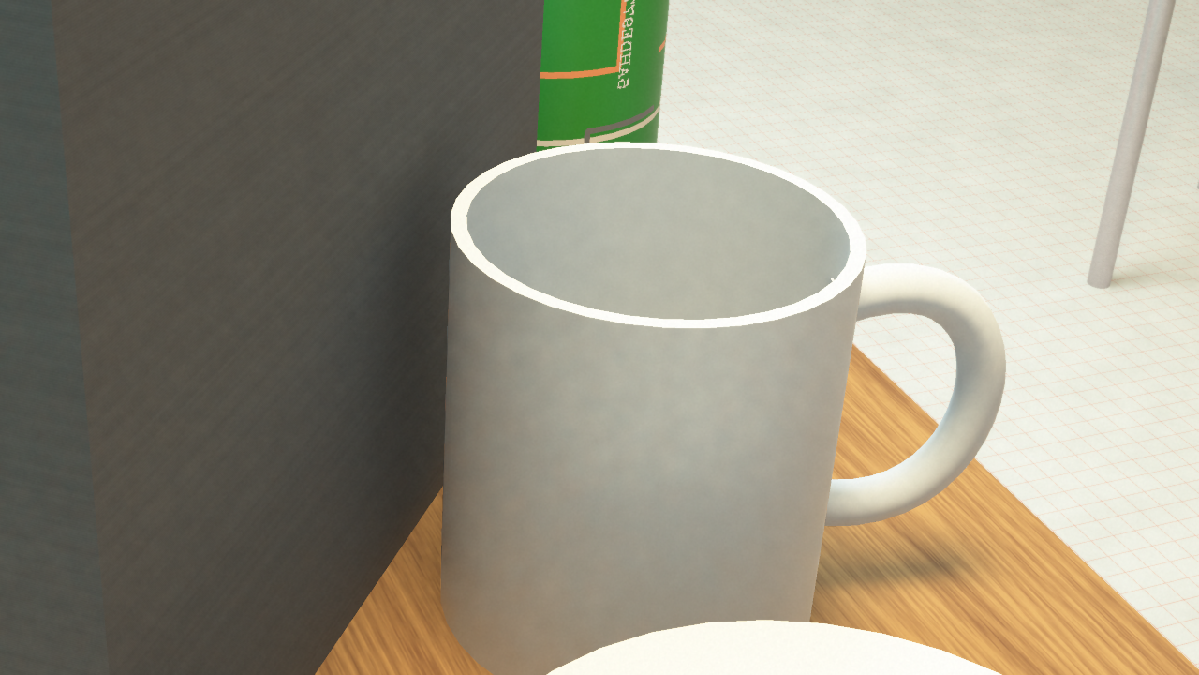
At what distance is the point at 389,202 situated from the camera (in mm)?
343

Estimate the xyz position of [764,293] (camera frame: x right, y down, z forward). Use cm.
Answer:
(3.4, -0.9, 37.8)

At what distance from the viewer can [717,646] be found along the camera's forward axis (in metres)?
0.29

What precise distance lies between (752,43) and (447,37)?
256.9 centimetres

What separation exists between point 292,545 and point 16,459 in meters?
0.08

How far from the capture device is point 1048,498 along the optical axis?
1.80 metres

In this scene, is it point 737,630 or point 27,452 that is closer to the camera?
point 27,452

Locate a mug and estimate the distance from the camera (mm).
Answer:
(665, 419), 317 mm

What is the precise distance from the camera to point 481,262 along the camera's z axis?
0.32 m

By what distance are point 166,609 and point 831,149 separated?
2301mm

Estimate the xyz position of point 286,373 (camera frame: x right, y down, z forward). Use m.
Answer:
(-0.054, 0.006, 0.311)

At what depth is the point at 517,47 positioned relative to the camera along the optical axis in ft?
1.32

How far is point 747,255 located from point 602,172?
35mm

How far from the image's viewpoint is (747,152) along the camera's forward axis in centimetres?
250.2

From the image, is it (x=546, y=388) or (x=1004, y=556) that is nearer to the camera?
(x=546, y=388)

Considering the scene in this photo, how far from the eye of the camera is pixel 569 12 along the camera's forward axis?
1.528 ft

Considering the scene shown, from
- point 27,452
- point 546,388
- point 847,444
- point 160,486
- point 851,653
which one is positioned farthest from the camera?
point 847,444

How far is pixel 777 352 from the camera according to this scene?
31.7 cm
